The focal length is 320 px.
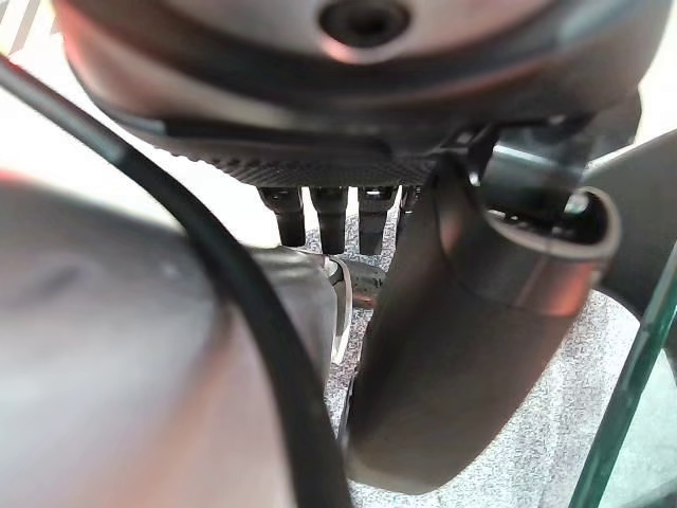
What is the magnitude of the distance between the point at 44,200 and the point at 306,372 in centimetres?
6.3

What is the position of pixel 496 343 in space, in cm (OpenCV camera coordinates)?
(2.7, 1.4, 6.1)

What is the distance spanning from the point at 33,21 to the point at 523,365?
715 mm

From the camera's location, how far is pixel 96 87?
0.053 meters

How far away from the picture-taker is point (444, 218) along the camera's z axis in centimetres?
6.0

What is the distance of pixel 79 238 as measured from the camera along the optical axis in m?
0.061

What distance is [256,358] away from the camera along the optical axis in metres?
0.065

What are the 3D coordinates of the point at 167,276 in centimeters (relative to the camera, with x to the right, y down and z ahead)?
(-3.8, 0.1, 6.5)

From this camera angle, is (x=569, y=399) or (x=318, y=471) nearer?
(x=318, y=471)

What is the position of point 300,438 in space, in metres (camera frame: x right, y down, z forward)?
(-0.010, 0.032, 0.061)

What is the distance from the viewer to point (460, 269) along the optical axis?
5.8cm

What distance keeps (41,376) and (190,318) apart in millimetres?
23

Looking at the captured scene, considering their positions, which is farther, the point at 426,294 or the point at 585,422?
the point at 585,422

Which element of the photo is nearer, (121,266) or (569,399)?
(121,266)

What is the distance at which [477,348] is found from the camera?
6.2cm

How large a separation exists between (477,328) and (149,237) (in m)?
0.070

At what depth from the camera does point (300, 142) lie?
0.197 feet

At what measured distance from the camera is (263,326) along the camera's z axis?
70mm

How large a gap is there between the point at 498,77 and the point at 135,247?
0.073m

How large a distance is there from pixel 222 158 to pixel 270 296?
0.032m

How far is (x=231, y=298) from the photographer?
7.0 cm
